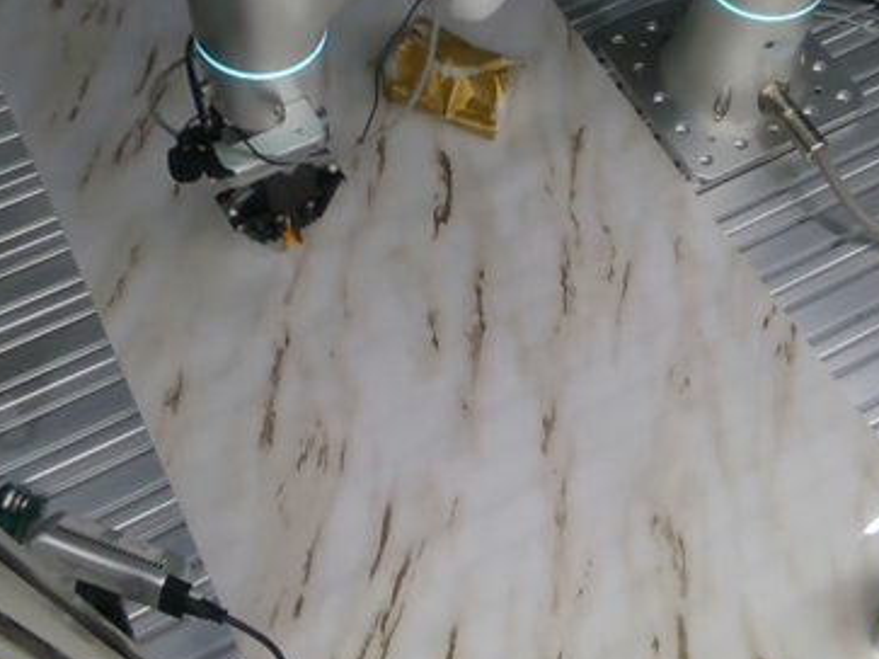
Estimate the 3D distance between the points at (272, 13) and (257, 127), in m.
0.13
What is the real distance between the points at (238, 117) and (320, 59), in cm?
8.0
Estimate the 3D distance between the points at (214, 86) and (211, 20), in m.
0.09
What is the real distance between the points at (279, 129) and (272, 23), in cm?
12.6
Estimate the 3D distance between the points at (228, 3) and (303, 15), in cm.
5.7
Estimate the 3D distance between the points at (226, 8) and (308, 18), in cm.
6.2
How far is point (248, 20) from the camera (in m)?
0.78
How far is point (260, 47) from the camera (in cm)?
80.1
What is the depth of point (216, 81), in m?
0.85
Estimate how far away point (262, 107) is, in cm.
86.4
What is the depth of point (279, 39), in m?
0.80
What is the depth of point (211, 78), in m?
0.86
